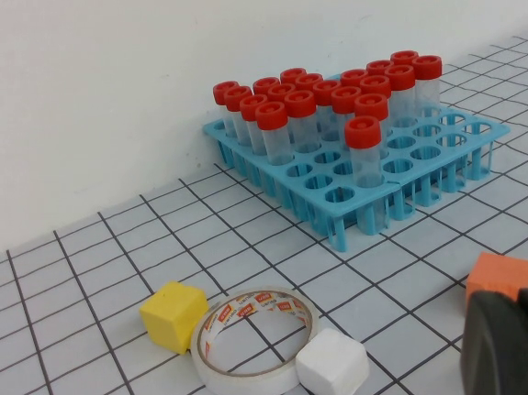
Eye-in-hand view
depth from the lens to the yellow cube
Around 40.0 cm.
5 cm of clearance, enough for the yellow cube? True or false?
True.
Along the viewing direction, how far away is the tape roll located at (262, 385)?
Around 35.7 cm.
